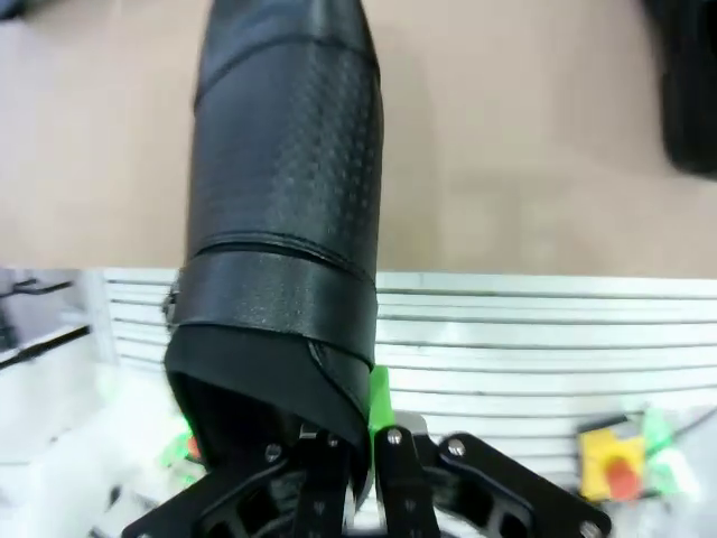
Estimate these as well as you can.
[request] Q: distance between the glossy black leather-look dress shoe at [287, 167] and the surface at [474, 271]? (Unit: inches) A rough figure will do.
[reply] about 8 in
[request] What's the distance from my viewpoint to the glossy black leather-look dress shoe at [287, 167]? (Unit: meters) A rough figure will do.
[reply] about 0.11 m
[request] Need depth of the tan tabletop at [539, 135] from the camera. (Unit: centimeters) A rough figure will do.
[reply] about 26 cm
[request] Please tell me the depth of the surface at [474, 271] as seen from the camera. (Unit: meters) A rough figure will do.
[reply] about 0.29 m
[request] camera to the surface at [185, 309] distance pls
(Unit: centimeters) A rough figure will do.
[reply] about 10 cm
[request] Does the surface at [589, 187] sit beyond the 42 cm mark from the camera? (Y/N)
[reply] N
